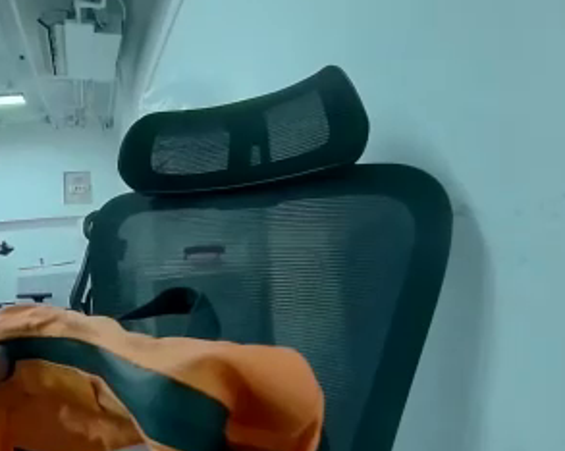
Can you tell how far point column 93, row 299 is from the camera?
=> 0.415 m.
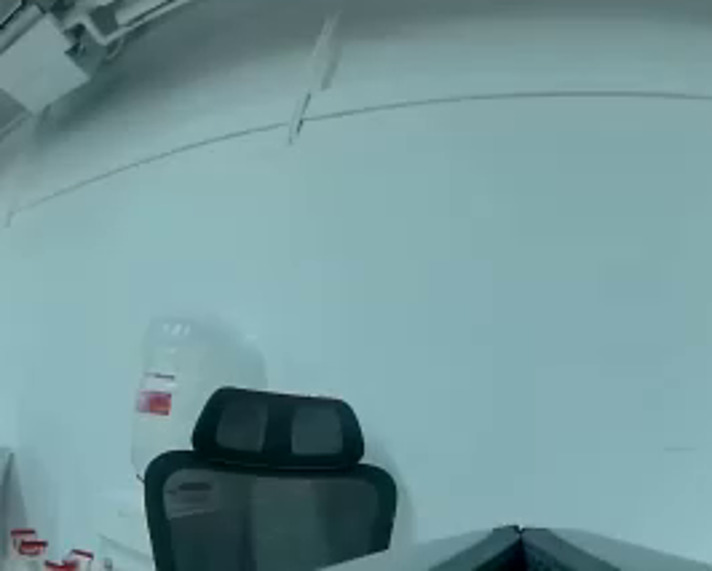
Can you tell how far point column 285, row 443 is from the camera?
=> 0.925 m.
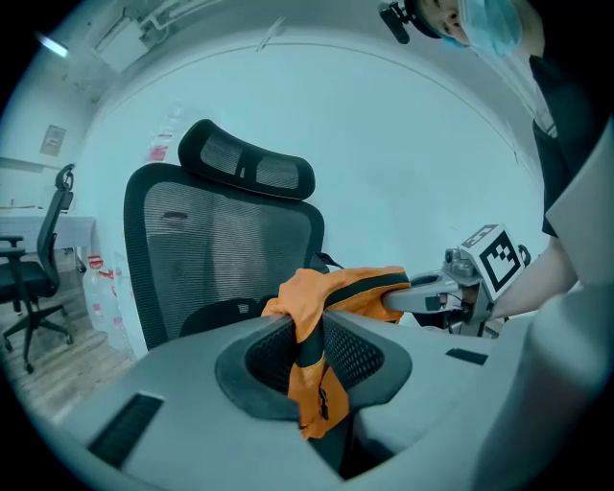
Can you tell how far the orange bag located at column 317, row 331 is from the camera?
=> 0.096 m.
